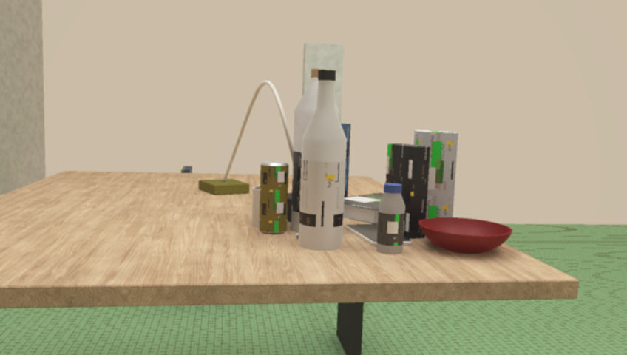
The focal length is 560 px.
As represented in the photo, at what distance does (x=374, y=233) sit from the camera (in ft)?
3.47

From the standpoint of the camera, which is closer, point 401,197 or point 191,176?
point 401,197

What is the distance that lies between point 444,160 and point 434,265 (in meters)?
0.28

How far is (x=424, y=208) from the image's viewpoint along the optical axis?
106.1 cm

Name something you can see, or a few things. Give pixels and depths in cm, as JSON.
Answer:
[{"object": "box", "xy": [413, 180], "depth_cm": 104.3}, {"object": "can", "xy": [273, 197], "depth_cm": 104.0}, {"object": "bottle", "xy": [391, 220], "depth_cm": 92.9}]

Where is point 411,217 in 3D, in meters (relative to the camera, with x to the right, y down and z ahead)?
(0.183, 0.075, 1.052)

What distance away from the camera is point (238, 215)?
4.026 feet

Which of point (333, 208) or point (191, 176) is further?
point (191, 176)

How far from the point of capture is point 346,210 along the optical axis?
124.1 cm

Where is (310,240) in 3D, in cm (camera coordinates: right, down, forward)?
(-0.4, 10.6, 94.6)

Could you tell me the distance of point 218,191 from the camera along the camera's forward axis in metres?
1.50

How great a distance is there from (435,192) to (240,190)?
617 mm

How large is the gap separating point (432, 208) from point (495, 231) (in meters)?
0.13

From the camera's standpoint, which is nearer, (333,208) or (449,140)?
(333,208)

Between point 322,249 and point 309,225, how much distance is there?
45 mm

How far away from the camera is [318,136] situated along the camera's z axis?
925 millimetres

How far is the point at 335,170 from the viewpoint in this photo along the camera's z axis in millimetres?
933

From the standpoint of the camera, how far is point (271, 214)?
3.424 ft
